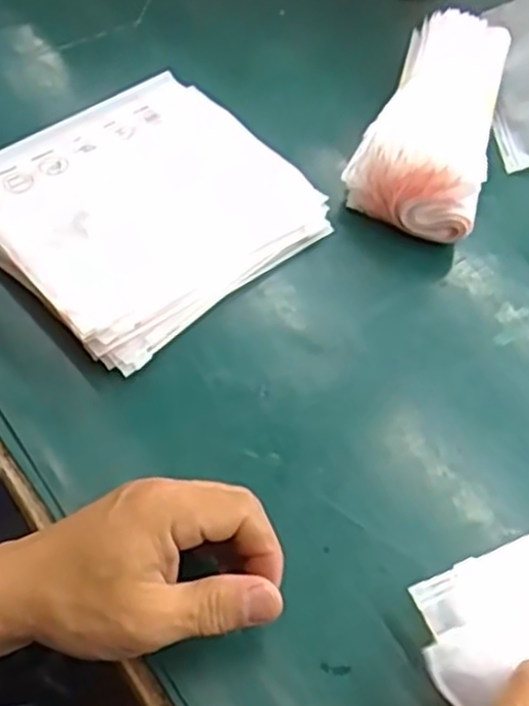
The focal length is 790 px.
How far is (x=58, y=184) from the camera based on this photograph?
50.6 centimetres

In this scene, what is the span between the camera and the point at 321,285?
0.532 m

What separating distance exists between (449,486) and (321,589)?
0.097m

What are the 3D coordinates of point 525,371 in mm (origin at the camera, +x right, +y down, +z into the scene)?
(162, 11, 504)

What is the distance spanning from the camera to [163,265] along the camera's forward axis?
0.486 metres

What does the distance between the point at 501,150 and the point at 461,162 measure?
114mm

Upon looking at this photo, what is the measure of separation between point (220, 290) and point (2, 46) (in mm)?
300

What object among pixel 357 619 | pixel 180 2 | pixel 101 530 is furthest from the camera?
pixel 180 2

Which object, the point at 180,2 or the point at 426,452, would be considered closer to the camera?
the point at 426,452

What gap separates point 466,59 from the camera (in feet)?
1.978

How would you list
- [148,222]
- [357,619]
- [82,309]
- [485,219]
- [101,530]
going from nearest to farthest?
[101,530]
[357,619]
[82,309]
[148,222]
[485,219]

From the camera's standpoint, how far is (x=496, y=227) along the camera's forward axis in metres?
0.576

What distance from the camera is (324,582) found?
0.416 m

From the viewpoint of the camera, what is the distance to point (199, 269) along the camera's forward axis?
49.5 centimetres

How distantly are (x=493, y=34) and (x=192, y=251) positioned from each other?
30.7 cm

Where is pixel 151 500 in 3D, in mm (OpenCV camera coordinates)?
(-50, 65, 348)

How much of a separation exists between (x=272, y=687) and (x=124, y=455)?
14.5 cm

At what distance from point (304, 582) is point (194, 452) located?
0.094 metres

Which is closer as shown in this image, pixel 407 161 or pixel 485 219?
pixel 407 161

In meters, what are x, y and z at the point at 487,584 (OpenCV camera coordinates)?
(0.112, 0.117, 0.408)

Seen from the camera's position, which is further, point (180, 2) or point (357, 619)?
point (180, 2)

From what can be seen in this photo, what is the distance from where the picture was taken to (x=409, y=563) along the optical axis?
42.4 cm

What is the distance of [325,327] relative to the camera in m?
0.510
